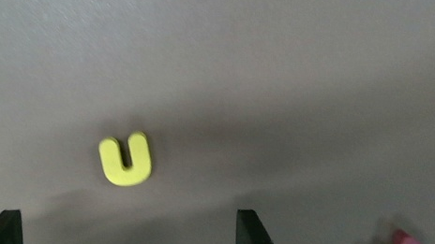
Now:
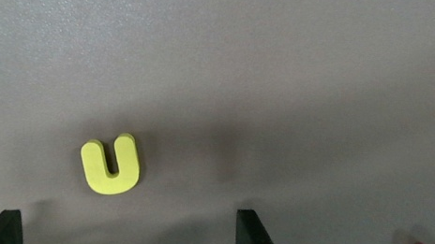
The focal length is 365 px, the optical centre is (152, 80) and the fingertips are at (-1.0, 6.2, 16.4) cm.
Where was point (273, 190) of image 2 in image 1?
[270, 182]
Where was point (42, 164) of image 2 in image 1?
[63, 158]
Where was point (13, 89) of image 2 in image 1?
[39, 92]
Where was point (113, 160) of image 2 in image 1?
[127, 156]
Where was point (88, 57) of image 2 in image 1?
[105, 64]
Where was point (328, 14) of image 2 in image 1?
[320, 26]
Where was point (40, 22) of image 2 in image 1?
[63, 33]
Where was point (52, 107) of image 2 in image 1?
[73, 109]
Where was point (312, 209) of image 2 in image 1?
[304, 200]
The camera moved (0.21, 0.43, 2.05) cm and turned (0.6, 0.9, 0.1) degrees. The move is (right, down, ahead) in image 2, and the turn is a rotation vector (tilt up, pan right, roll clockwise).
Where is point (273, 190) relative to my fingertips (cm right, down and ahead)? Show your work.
In image 1: (270, 182)
Lens distortion: small
Without the rotation = (270, 182) rotated by (-0.6, -0.9, -0.1) degrees = (264, 185)
Disparity in x = 264 − 273 = -9 px, too small to triangulate
Depth ≈ 16.3 cm
Right of the camera = (x − centre x) × depth / focal length = (273 − 152) × 16.3 / 365 = 5.4 cm
Down from the camera = (y − centre y) × depth / focal length = (190 − 80) × 16.3 / 365 = 4.9 cm
From the fingertips = (right, down, depth) − fingertips = (5.4, 4.9, 16.3) − (-1.0, 6.2, 16.4) = (6.4, -1.3, -0.1) cm
Would closing now pinch that exact spot? no
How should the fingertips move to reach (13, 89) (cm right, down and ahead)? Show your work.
In image 1: (39, 92)
Lens distortion: small
Without the rotation = (39, 92) rotated by (-0.6, -0.9, -0.1) degrees = (33, 96)
Disparity in x = 33 − 13 = 20 px
Pixels from centre = 33 − 152 = -119 px
Depth = (focal length × move right − pixels from centre × move ahead) / disparity = (365 × 0.21 − (-119) × 2.05) / 20 = (76.65 − (-243.95)) / 20 = 320.6 / 20 = 16.0 cm
Right of the camera = (x − centre x) × depth / focal length = (13 − 152) × 16.0 / 365 = -6.1 cm
Down from the camera = (y − centre y) × depth / focal length = (89 − 80) × 16.0 / 365 = 0.4 cm
From the fingertips = (right, down, depth) − fingertips = (-6.1, 0.4, 16.0) − (-1.0, 6.2, 16.4) = (-5.1, -5.8, -0.4) cm
Would closing now pinch that exact spot? no
